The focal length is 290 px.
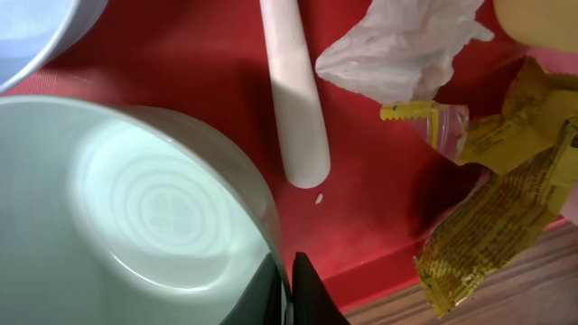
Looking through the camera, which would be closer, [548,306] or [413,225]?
[413,225]

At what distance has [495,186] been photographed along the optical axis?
122mm

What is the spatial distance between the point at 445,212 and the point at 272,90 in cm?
12.0

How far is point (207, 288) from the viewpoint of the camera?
5.22 inches

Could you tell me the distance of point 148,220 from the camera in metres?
0.127

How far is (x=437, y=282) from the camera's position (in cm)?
13.5

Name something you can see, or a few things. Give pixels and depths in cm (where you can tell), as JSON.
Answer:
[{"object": "spoon", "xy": [293, 99], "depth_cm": 11.7}, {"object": "red tray", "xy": [370, 225], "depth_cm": 16.2}, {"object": "teal bowl", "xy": [154, 208], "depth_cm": 12.5}, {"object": "yellow wrapper", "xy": [497, 208], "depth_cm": 11.8}, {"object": "tissue", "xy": [396, 45]}]

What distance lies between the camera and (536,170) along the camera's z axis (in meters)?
0.112

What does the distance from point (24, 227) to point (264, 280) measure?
0.317 ft

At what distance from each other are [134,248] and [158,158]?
0.159ft

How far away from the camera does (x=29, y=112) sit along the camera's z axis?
0.093 m

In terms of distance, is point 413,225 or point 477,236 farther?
point 413,225

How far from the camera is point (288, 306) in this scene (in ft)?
0.260

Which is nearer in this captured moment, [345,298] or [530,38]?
[530,38]

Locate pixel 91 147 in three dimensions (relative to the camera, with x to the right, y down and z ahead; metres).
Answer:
(-0.076, -0.006, 0.111)

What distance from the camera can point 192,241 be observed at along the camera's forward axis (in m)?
0.131

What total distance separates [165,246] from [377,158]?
109mm

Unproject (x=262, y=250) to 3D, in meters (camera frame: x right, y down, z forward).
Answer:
(-0.011, 0.035, 0.119)
